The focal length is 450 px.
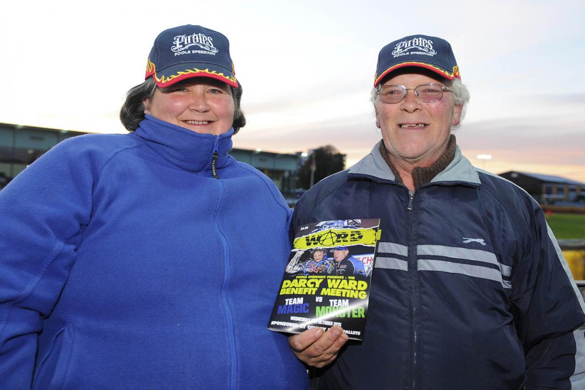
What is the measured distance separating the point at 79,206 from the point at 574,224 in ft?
170

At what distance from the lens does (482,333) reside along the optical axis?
227 centimetres

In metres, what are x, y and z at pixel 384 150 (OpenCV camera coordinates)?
(0.59, -0.28, 2.84)

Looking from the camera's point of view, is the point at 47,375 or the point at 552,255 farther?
the point at 552,255

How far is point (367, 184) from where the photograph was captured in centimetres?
270

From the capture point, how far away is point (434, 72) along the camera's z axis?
273cm

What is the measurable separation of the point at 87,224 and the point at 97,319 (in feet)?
1.44

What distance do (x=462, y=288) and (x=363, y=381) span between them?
70 centimetres

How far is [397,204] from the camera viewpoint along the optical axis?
251 cm

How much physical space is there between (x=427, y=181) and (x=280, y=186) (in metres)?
46.6

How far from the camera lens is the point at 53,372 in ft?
6.40

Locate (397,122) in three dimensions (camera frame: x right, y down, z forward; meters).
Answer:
(0.64, -0.45, 2.75)

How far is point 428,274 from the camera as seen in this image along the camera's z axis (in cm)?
233

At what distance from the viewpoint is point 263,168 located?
1847 inches

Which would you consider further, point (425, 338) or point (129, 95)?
point (129, 95)

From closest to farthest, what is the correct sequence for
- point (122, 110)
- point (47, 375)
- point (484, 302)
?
point (47, 375), point (484, 302), point (122, 110)

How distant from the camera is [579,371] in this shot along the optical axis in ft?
8.11

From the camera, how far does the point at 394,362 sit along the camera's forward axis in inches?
88.6

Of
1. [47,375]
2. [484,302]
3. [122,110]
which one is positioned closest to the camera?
[47,375]

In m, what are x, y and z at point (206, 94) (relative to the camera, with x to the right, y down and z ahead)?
(-0.50, -0.58, 2.58)

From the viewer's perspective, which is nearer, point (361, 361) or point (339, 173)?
point (361, 361)

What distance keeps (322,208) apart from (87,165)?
1322 millimetres

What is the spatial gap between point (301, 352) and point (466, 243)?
1045 millimetres
